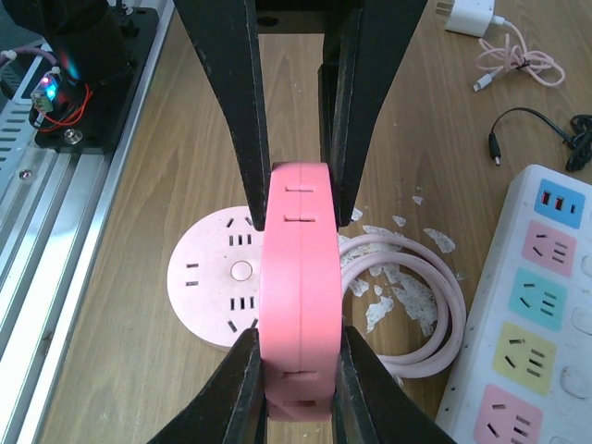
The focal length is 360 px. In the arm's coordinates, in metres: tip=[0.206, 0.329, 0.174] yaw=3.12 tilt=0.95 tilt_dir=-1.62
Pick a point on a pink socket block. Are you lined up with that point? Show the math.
Pink socket block: at (301, 272)
Going straight down, the gripper lands at: (299, 347)
Error right in the image ≈ 0.000 m
Error up in the image ≈ 0.011 m
Image right, in the arm's axes = (cos(yaw), sin(yaw)) = (cos(3.12), sin(3.12)) = (-1.000, 0.022)
Image up, in the arm's axes = (-sin(yaw), cos(yaw)) = (-0.022, -1.000)
Move = error right × image right + error up × image up = 0.000 × (-1.000, 0.022) + 0.011 × (-0.022, -1.000) = (0.000, -0.011) m
New position = tip + move = (0.206, 0.329) + (0.000, -0.011) = (0.206, 0.318) m
Length of the move = √(0.000² + (-0.011)²) = 0.011 m
Lined up (within 0.02 m)? 0.011 < 0.02, so yes
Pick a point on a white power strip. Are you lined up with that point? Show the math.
White power strip: at (519, 388)
Going straight down, the gripper lands at: (299, 347)
Error right in the image ≈ 0.137 m
Error up in the image ≈ -0.003 m
Image right, in the arm's axes = (cos(yaw), sin(yaw)) = (cos(3.12), sin(3.12)) = (-1.000, 0.022)
Image up, in the arm's axes = (-sin(yaw), cos(yaw)) = (-0.022, -1.000)
Move = error right × image right + error up × image up = 0.137 × (-1.000, 0.022) + (-0.003) × (-0.022, -1.000) = (-0.137, 0.006) m
New position = tip + move = (0.206, 0.329) + (-0.137, 0.006) = (0.069, 0.335) m
Length of the move = √((-0.137)² + 0.006²) = 0.137 m
Lined up (within 0.02 m)? 0.137 ≥ 0.02, so no
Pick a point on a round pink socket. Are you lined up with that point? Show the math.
Round pink socket: at (215, 265)
Going straight down, the gripper lands at: (299, 347)
Error right in the image ≈ -0.052 m
Error up in the image ≈ 0.076 m
Image right, in the arm's axes = (cos(yaw), sin(yaw)) = (cos(3.12), sin(3.12)) = (-1.000, 0.022)
Image up, in the arm's axes = (-sin(yaw), cos(yaw)) = (-0.022, -1.000)
Move = error right × image right + error up × image up = -0.052 × (-1.000, 0.022) + 0.076 × (-0.022, -1.000) = (0.050, -0.077) m
New position = tip + move = (0.206, 0.329) + (0.050, -0.077) = (0.256, 0.252) m
Length of the move = √(0.050² + (-0.077)²) = 0.092 m
Lined up (within 0.02 m)? 0.092 ≥ 0.02, so no
